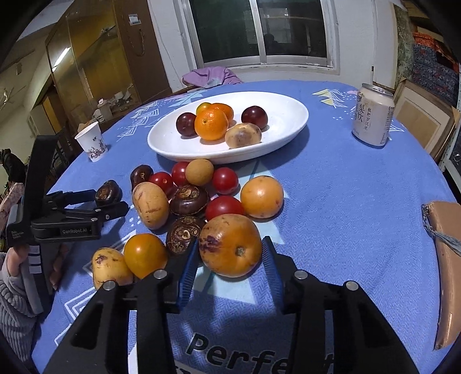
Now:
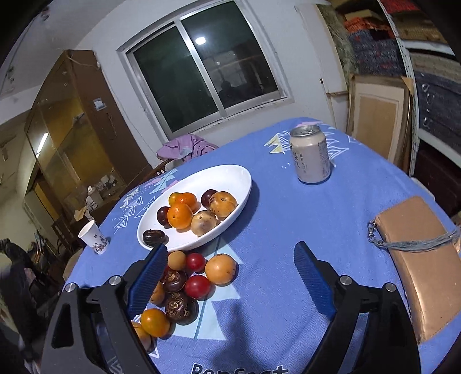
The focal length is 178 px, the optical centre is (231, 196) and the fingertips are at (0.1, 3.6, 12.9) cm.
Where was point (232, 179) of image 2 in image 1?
[282, 106]
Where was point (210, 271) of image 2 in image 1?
[250, 195]
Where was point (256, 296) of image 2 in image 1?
[307, 246]
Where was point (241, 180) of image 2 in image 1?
[294, 109]
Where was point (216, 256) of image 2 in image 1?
[260, 177]
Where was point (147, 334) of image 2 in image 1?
[129, 272]
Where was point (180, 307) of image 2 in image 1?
[192, 240]
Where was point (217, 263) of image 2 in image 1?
[263, 186]
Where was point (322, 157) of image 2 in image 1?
[387, 122]
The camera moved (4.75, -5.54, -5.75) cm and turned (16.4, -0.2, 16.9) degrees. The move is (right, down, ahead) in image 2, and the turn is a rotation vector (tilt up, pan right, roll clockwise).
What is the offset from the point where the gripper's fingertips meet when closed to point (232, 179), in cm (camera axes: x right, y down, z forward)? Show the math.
Match in image 1: (282, 106)
Lens distortion: large, but it has little effect on this depth
Without the rotation = (282, 106) rotated by (-16.4, 0.2, -16.9) degrees = (259, 153)
Shift in x = 259 - 232 = 27 px
Pixels from centre = 259 - 231 = 28 px
Depth = (focal length * move right - pixels from centre * move ahead) / shift = (178 * 4.75 - 28 * (-5.75)) / 27 = (845.5 - (-161)) / 27 = 1006.5 / 27 = 37.3 cm
Right of the camera = (x - centre x) * depth / focal length = (232 - 231) * 37.3 / 178 = 0.2 cm
Down from the camera = (y - centre y) * depth / focal length = (179 - 196) * 37.3 / 178 = -3.6 cm
Offset = (right, down, depth) - fingertips = (0.2, -3.6, 37.3) - (0.1, 3.6, 12.9) = (0.1, -7.2, 24.4) cm
Would closing now pinch that exact spot? no
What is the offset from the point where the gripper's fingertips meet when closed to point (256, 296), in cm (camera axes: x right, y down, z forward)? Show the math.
Match in image 1: (307, 246)
Lens distortion: large, but it has little effect on this depth
Without the rotation = (307, 246) rotated by (-16.4, 0.2, -16.9) degrees = (337, 278)
Shift in x = 337 - 256 = 81 px
Pixels from centre = 337 - 231 = 106 px
Depth = (focal length * move right - pixels from centre * move ahead) / shift = (178 * 4.75 - 106 * (-5.75)) / 81 = (845.5 - (-609.5)) / 81 = 1455 / 81 = 18.0 cm
Right of the camera: about 2.9 cm
Down from the camera: about 11.5 cm
Offset = (right, down, depth) - fingertips = (2.9, 11.5, 18.0) - (0.1, 3.6, 12.9) = (2.8, 7.9, 5.1) cm
Would closing now pinch that exact spot? no
